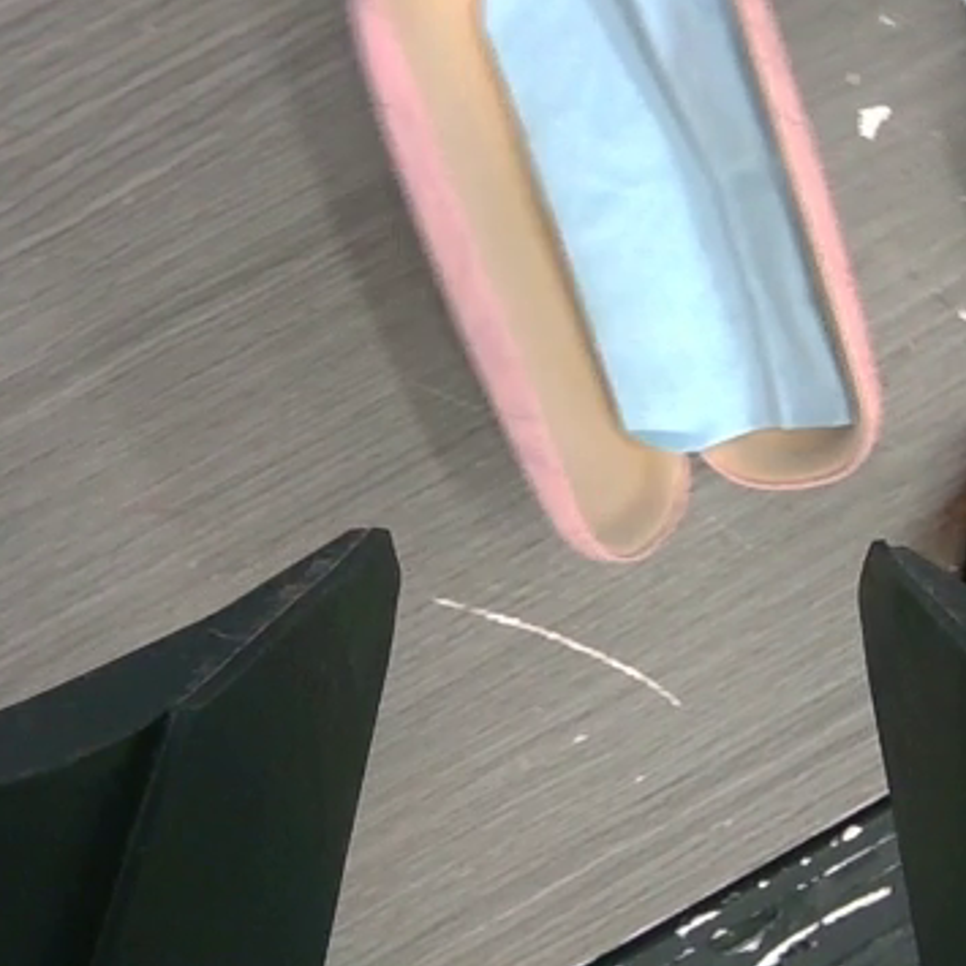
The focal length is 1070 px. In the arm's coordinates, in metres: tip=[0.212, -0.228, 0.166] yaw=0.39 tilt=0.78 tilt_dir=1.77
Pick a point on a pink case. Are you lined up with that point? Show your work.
Pink case: at (613, 491)
Going straight down, the gripper lands at: (548, 455)
Offset right in the image ≈ 0.019 m
Offset up in the image ≈ -0.012 m
Image right, in the arm's axes = (cos(yaw), sin(yaw)) = (cos(0.39), sin(0.39)) = (0.925, 0.380)
Image up, in the arm's axes = (-sin(yaw), cos(yaw)) = (-0.380, 0.925)
Move = offset right × image right + offset up × image up = 0.019 × (0.925, 0.380) + (-0.012) × (-0.380, 0.925) = (0.022, -0.004) m
New position = tip + move = (0.212, -0.228) + (0.022, -0.004) = (0.234, -0.232) m
Length of the move = √(0.022² + (-0.004)²) = 0.022 m
Lined up (within 0.02 m)? 0.022 ≥ 0.02, so no
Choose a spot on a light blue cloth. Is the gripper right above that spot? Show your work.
Light blue cloth: at (613, 23)
Going straight down, the gripper lands at: (548, 455)
Offset right in the image ≈ 0.020 m
Offset up in the image ≈ 0.106 m
Image right, in the arm's axes = (cos(yaw), sin(yaw)) = (cos(0.39), sin(0.39)) = (0.925, 0.380)
Image up, in the arm's axes = (-sin(yaw), cos(yaw)) = (-0.380, 0.925)
Move = offset right × image right + offset up × image up = 0.020 × (0.925, 0.380) + 0.106 × (-0.380, 0.925) = (-0.022, 0.106) m
New position = tip + move = (0.212, -0.228) + (-0.022, 0.106) = (0.190, -0.122) m
Length of the move = √((-0.022)² + 0.106²) = 0.108 m
Lined up (within 0.02 m)? 0.108 ≥ 0.02, so no
